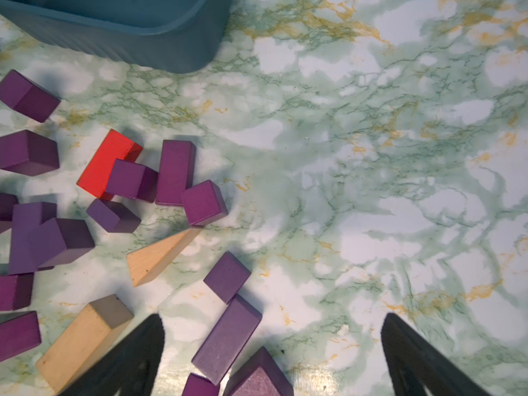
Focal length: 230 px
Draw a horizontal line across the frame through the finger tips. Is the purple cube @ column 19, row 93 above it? Yes.
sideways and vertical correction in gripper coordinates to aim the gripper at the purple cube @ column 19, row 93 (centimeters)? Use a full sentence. The in-plane displacement from the gripper axis to the purple cube @ column 19, row 93 amounts to 23.6 centimeters left and 7.5 centimeters up.
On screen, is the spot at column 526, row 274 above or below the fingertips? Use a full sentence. The spot at column 526, row 274 appears above the fingertips in the 2D image.
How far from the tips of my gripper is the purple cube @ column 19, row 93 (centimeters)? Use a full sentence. Right now, the purple cube @ column 19, row 93 is 29.9 centimeters from the gripper tips.
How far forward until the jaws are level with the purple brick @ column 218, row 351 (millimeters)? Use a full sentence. The approach-axis offset between the TCP and the purple brick @ column 218, row 351 is 53 millimeters.
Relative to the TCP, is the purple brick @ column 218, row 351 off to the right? No.
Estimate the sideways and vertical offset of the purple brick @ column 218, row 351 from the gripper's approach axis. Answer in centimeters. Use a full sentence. To center the purple brick @ column 218, row 351 on the tool axis, the gripper moves 4.1 centimeters left and 10.5 centimeters down.
